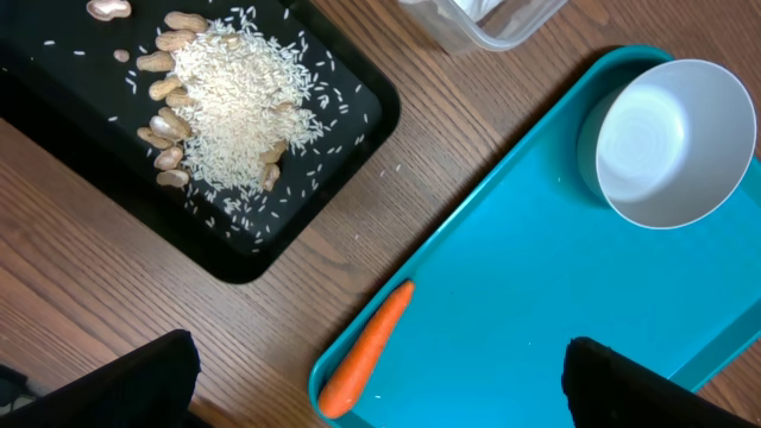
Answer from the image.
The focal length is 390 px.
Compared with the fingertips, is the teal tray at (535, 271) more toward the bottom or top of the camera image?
Top

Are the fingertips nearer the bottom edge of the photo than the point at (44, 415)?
No

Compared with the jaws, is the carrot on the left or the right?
Left

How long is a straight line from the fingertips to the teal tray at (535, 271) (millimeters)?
283 mm

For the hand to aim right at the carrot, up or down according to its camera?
Down

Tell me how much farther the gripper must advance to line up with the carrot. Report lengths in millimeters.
153 mm

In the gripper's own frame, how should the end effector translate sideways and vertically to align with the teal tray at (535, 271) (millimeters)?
Right by 137 mm, down by 123 mm

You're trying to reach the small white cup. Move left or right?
Right

